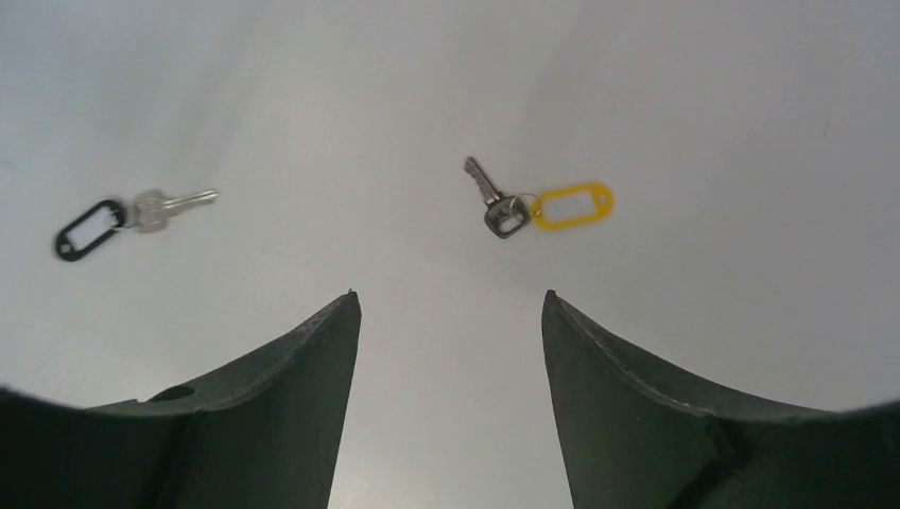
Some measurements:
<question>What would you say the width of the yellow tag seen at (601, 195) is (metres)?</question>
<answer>0.02 m.</answer>
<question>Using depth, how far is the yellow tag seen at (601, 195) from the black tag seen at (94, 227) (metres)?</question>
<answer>0.31 m.</answer>
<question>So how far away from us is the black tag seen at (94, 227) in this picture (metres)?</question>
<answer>0.28 m.</answer>
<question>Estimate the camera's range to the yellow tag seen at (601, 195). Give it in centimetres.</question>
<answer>27 cm.</answer>
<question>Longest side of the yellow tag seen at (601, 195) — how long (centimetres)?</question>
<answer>5 cm.</answer>
